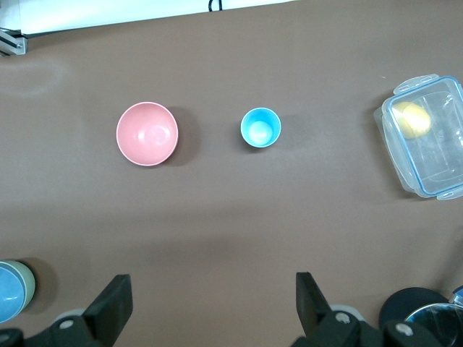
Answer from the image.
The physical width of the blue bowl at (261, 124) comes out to 81mm.
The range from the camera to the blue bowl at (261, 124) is 602mm.
